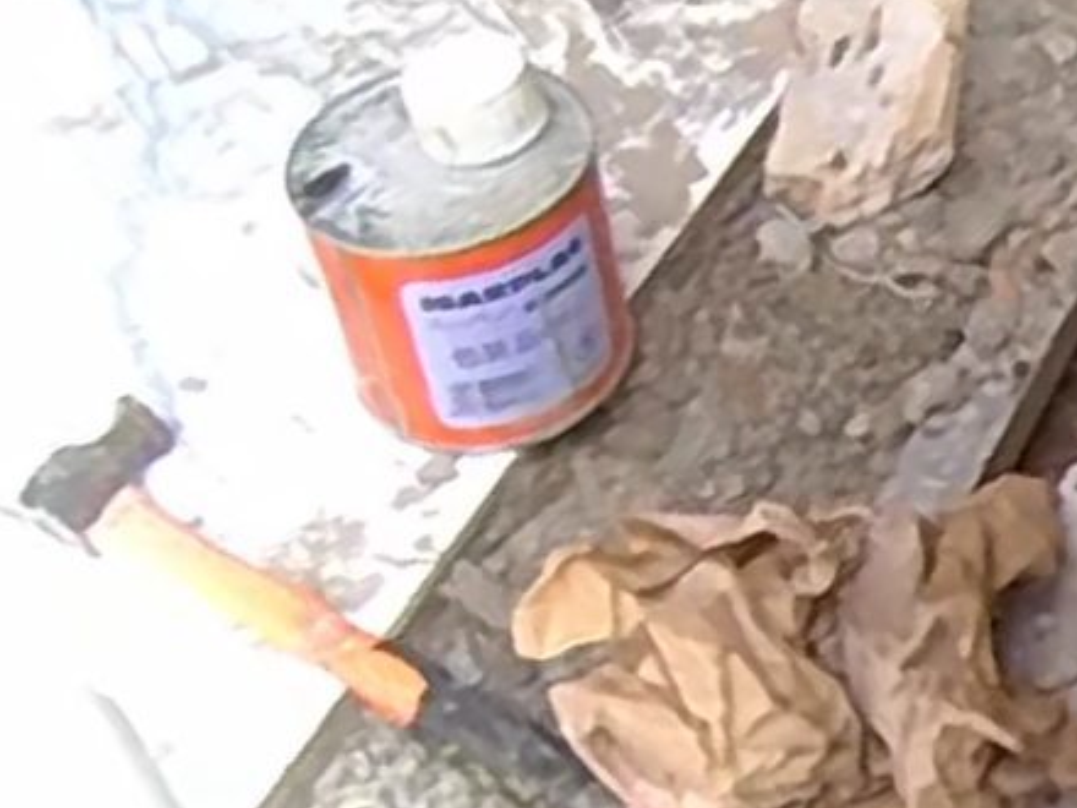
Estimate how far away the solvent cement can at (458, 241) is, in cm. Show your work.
Edges: (418, 52), (556, 436)
Actual size ≈ 13.6 cm
Size in pixels = √((556 − 418)² + (436 − 52)²) = 408 px
Focal length ≈ 1900 px
Depth = focal length × actual size ÷ size in pixels = 1900 × 13.6 ÷ 408 = 63.3 cm
